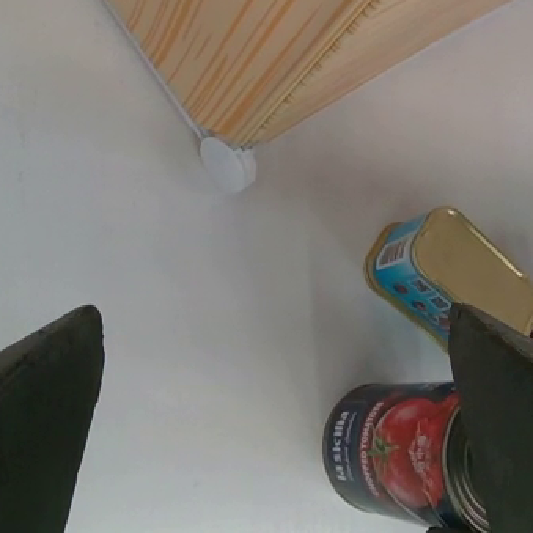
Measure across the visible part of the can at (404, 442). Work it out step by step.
True size ≈ 6.4 cm
Edges: (403, 385), (406, 518)
Apparent size = √((406 - 403)² + (518 - 385)²) = 133 px
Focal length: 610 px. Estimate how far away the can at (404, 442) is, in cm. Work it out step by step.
Distance from the camera = focal length · true size / apparent size = 610 · 6.4 / 133 = 29.4 cm
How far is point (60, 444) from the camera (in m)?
0.120
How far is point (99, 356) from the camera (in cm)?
14.8
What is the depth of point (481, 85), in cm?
47.1
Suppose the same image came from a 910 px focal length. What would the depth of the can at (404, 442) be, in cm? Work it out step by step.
Distance from the camera = focal length · true size / apparent size = 910 · 6.4 / 133 = 43.8 cm
